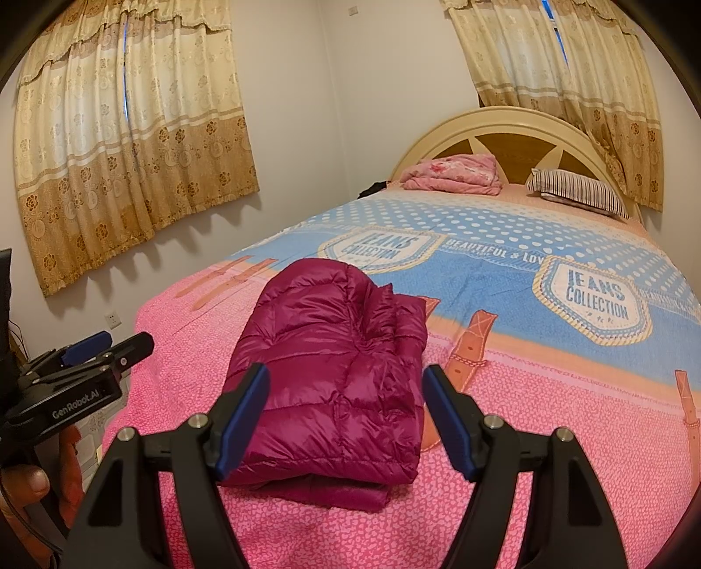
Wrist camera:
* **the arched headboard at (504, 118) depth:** 114 centimetres
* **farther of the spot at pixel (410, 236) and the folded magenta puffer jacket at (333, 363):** the spot at pixel (410, 236)
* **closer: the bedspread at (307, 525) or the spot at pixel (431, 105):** the bedspread at (307, 525)
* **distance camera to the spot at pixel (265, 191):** 167 centimetres
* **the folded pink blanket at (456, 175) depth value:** 120 centimetres
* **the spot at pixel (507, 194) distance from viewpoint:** 114 centimetres
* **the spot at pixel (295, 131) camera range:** 167 centimetres
